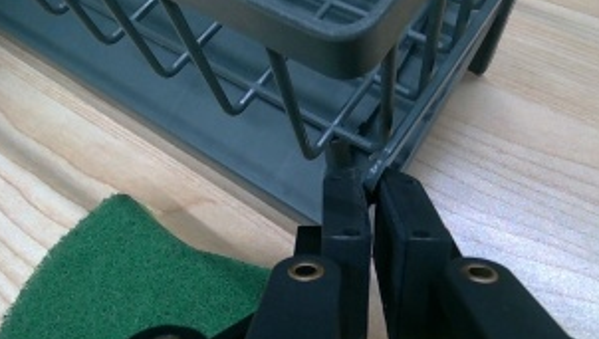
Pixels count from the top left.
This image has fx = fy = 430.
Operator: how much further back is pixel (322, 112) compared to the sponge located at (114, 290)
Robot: 2.5 cm
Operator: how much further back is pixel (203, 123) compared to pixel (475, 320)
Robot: 10.9 cm
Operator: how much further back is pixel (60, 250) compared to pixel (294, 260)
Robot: 6.3 cm
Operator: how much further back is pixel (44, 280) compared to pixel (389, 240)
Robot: 5.1 cm
